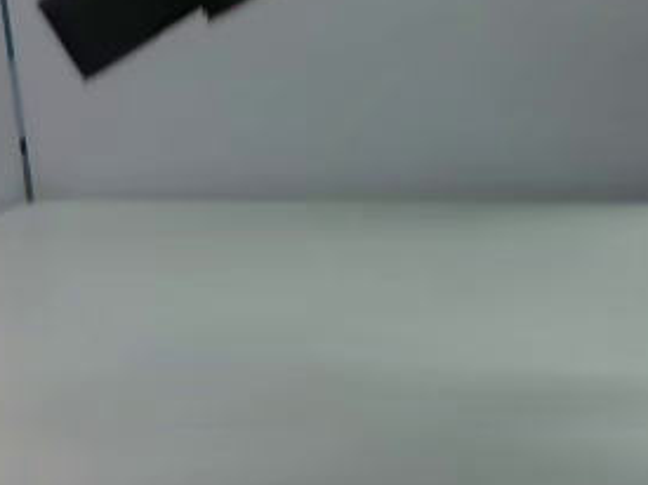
depth at the surface at (547,123) (cm) = 75
camera-to-surface at (286,382) distance (cm) = 49
the surface at (253,429) → the surface at (255,300) length (cm) = 15
